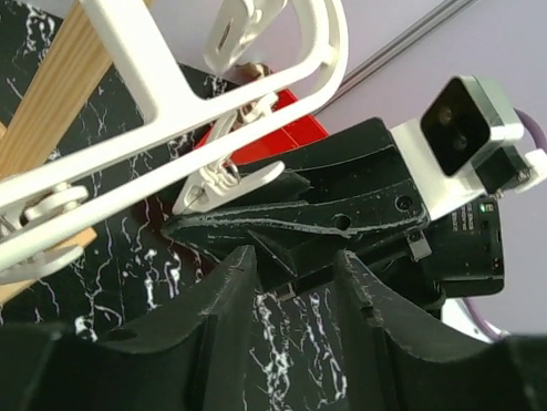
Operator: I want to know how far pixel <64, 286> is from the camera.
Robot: 55.7 centimetres
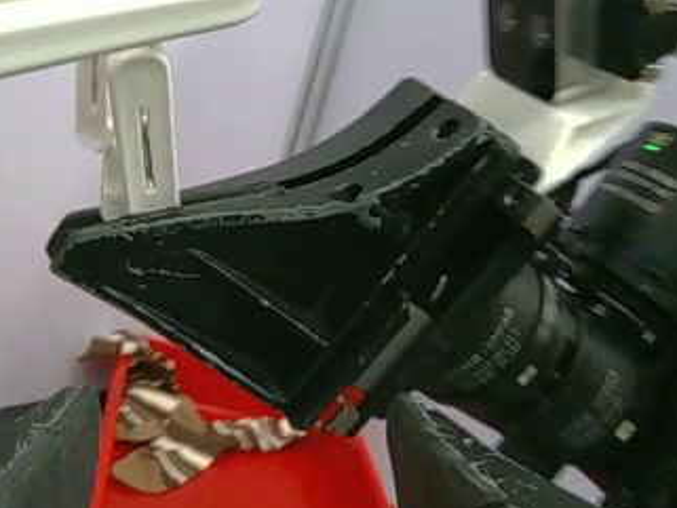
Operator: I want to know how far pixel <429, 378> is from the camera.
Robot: 24.4 centimetres
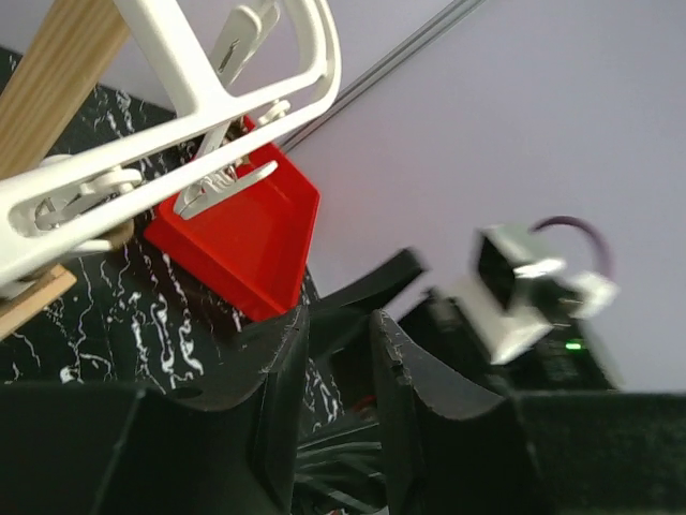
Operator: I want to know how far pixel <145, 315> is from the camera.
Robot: 60.4 centimetres
